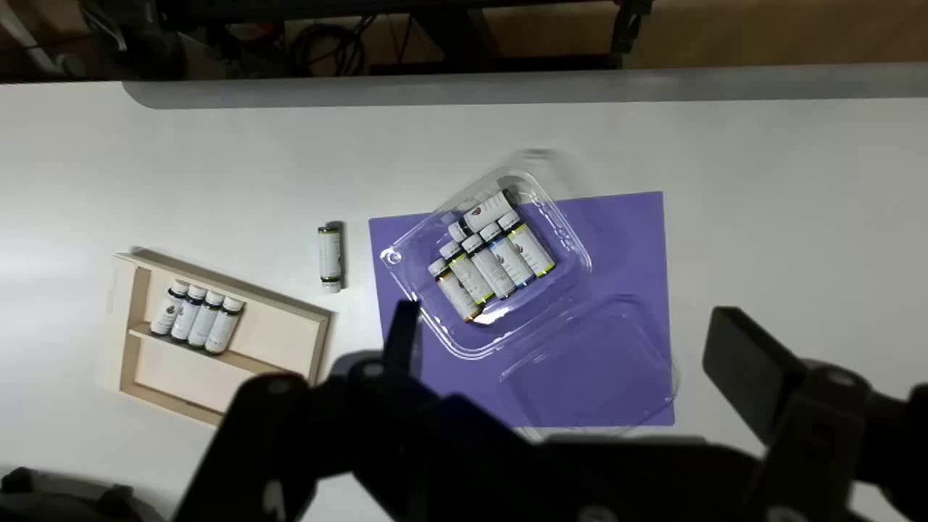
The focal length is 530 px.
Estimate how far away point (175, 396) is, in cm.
69.9
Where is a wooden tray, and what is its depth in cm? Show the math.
Pixel: (165, 374)
Edges: (183, 414), (228, 277)
Span in the image = √((228 - 183)² + (414 - 277)²) = 144 px
Actual span ≈ 19.1 cm
Depth = focal length · actual span / span in the image = 530 · 19.1 / 144 = 70.3 cm
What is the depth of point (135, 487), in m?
0.733
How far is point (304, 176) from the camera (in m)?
0.632
